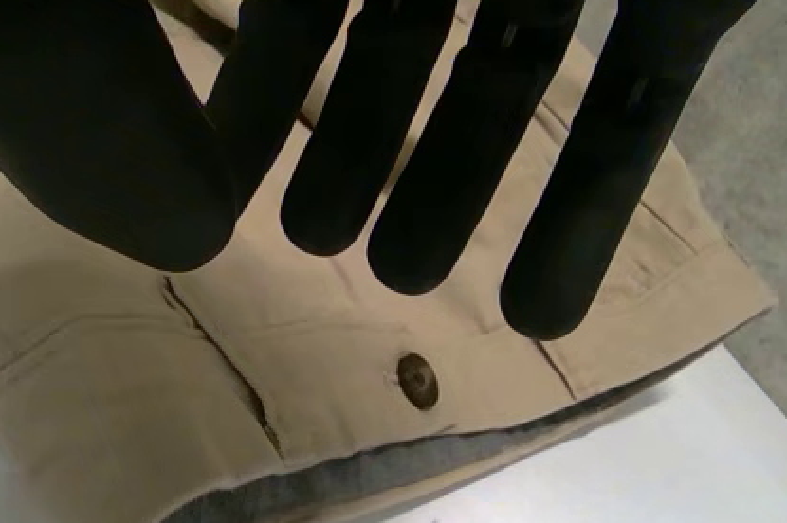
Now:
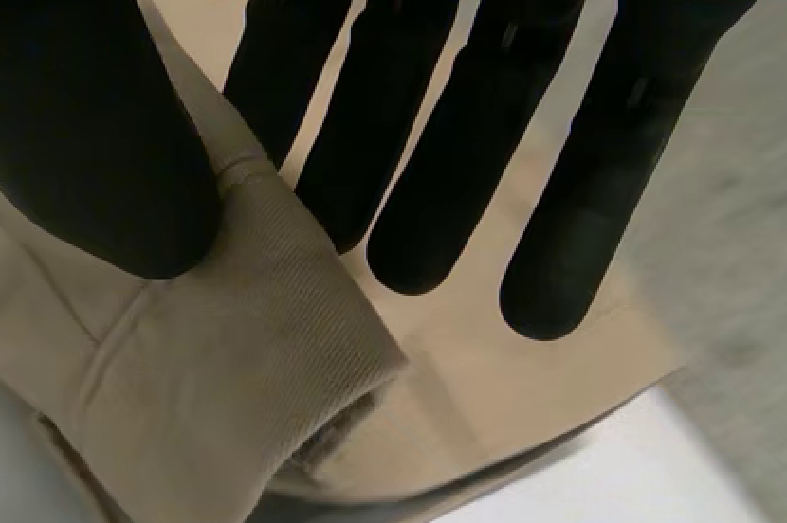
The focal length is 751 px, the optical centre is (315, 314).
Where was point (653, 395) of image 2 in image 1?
[726, 353]
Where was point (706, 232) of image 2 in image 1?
[777, 190]
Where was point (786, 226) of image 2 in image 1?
out of view
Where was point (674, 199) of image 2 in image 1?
[743, 159]
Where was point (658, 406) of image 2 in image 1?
[730, 366]
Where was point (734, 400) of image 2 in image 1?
out of view
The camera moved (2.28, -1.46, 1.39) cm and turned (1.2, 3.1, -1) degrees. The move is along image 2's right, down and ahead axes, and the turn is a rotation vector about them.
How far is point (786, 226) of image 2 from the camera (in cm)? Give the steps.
Same point in image 1: out of view, so can't triangulate
Depth ~ 58.4 cm
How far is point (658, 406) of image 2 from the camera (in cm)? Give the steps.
Same point in image 1: (730, 366)
Lens distortion: small
Corrected for the turn = (730, 366) rotated by (-1.2, -3.1, 1) degrees = (678, 387)
Shift in x = 678 - 658 = 20 px
Pixels from centre = 678 - 315 = 363 px
Depth = (focal length * move right - pixels from centre * move ahead) / shift = (751 * 2.28 - 363 * 1.39) / 20 = (1712.28 - 504.57) / 20 = 1207.71 / 20 = 60.4 cm
